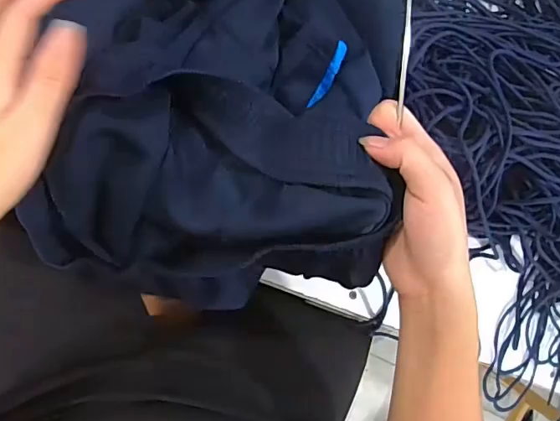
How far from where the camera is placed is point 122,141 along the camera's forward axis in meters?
0.33

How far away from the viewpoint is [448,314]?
316mm

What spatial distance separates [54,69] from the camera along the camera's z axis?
22.7 cm

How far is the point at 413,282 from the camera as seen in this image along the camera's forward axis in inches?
12.66

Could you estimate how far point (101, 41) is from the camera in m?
0.34

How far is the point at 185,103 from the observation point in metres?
0.36

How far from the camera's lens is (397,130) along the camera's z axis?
0.31 m

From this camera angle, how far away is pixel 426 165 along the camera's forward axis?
0.943ft
